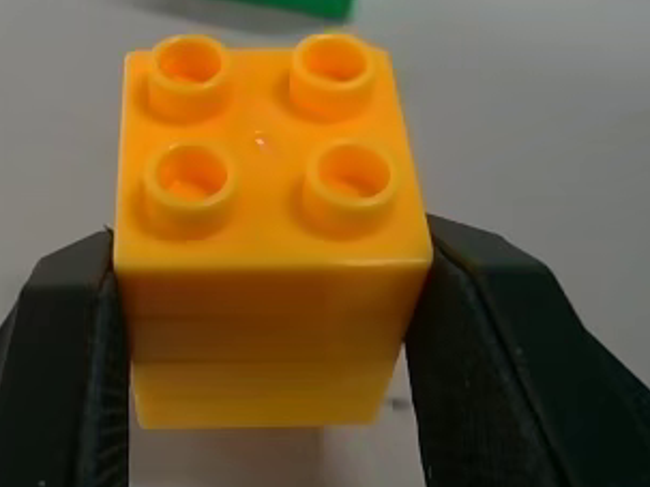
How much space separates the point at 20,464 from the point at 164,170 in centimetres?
3.6

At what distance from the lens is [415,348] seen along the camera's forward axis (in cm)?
9.7

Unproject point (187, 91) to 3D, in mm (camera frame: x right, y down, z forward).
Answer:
(-15, -17, 93)

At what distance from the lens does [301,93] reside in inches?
3.80

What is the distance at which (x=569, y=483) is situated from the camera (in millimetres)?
64

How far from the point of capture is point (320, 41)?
10.0 cm

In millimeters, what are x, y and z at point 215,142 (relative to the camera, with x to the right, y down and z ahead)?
(-12, -11, 94)

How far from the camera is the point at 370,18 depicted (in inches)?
6.87

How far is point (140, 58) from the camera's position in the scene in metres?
0.102

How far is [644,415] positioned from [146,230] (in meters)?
0.048

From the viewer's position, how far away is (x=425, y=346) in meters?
0.093

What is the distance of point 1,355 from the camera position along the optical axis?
0.071 metres

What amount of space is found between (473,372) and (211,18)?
11.1cm

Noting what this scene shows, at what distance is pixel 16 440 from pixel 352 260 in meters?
0.038

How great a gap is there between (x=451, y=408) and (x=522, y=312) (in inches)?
0.54

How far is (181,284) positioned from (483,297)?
1.16 inches

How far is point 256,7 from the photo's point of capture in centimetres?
17.0

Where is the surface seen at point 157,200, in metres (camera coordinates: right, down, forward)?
(-0.017, -0.004, 0.083)
